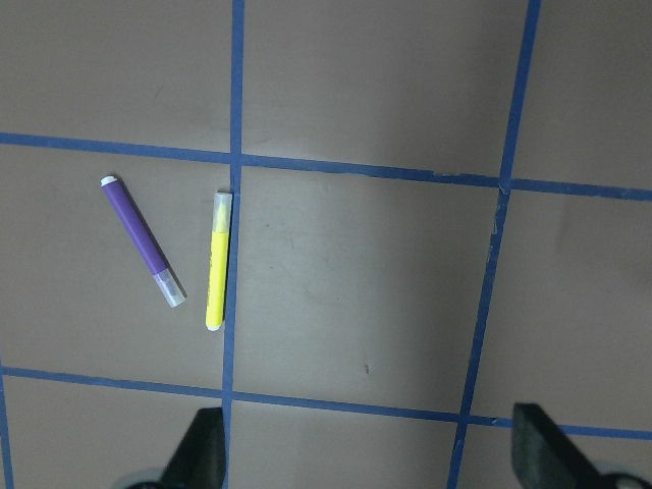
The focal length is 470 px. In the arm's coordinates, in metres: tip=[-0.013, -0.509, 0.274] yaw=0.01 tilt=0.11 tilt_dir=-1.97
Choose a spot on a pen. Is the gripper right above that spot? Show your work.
Pen: at (112, 185)
Spot straight below the gripper: (356, 244)
Error right in the image ~ -0.218 m
Error up in the image ~ 0.058 m
Image right, in the arm's axes = (cos(yaw), sin(yaw)) = (cos(0.01), sin(0.01)) = (1.000, 0.010)
Image up, in the arm's axes = (-sin(yaw), cos(yaw)) = (-0.010, 1.000)
Move = error right * image right + error up * image up = -0.218 * (1.000, 0.010) + 0.058 * (-0.010, 1.000) = (-0.219, 0.056) m
Goal = tip + move = (-0.013, -0.509) + (-0.219, 0.056) = (-0.232, -0.453) m
Length of the move = sqrt((-0.219)**2 + 0.056**2) = 0.226 m
Lined up (within 0.02 m)? 0.226 >= 0.02, so no
